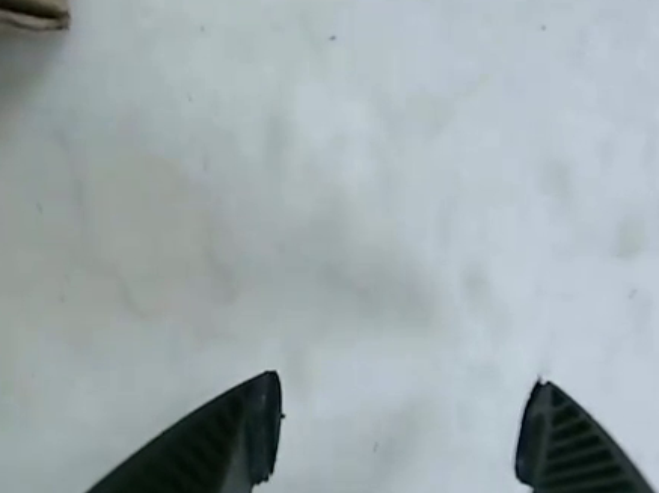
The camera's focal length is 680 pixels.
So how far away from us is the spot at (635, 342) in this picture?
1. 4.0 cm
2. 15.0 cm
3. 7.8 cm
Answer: 2. 15.0 cm
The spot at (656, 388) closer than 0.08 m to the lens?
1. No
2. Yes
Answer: 1. No
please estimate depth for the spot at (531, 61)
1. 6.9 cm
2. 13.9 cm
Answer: 2. 13.9 cm
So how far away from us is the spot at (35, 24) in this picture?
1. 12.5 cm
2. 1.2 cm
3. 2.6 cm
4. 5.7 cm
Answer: 1. 12.5 cm
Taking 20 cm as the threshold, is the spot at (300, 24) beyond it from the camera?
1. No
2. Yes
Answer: 1. No
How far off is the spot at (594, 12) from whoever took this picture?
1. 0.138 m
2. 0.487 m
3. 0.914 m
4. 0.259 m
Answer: 1. 0.138 m
